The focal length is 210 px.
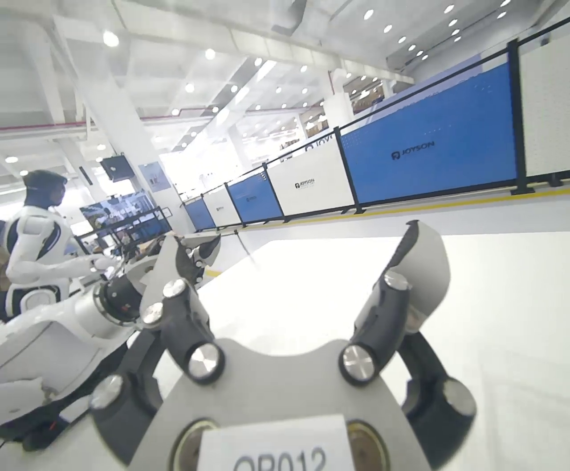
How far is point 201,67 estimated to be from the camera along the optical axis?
432.6 cm

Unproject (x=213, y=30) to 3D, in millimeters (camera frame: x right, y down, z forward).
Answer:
(-1456, -3776, 3829)

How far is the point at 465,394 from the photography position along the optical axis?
60mm

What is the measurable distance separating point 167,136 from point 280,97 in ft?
10.843

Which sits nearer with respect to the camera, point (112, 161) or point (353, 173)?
point (353, 173)

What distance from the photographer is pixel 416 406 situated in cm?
6.4

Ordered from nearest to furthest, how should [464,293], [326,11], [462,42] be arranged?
[464,293]
[326,11]
[462,42]

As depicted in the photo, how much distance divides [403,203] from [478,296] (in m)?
2.362

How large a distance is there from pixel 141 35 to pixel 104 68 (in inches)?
31.83

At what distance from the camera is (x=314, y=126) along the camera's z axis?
18.901ft

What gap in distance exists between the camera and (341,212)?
9.454 feet

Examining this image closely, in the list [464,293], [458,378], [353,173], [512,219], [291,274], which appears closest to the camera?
[458,378]

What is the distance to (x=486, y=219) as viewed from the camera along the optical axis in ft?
5.112

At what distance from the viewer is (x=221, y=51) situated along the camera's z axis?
4.093 metres

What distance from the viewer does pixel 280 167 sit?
10.092ft

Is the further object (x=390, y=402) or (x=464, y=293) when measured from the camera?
(x=464, y=293)

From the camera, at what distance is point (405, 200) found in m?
2.304

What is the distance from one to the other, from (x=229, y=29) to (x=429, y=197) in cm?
485.2

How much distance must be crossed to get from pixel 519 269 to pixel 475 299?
94mm

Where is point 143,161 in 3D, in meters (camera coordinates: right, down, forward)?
(-2.735, -1.232, 3.750)

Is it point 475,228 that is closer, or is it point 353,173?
point 475,228

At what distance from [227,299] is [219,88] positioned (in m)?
5.822

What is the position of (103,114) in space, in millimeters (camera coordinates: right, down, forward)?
(-3091, -1864, 3284)
